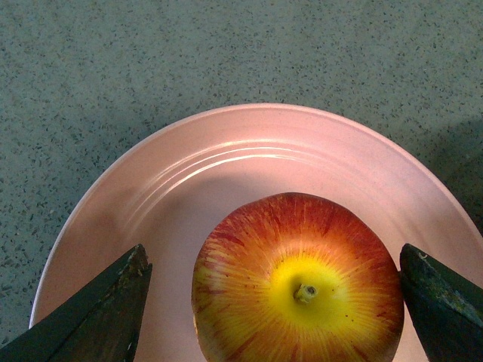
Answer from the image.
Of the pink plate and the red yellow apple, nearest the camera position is the red yellow apple.
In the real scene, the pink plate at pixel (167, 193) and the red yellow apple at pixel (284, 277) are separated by 3.6in, point to point.
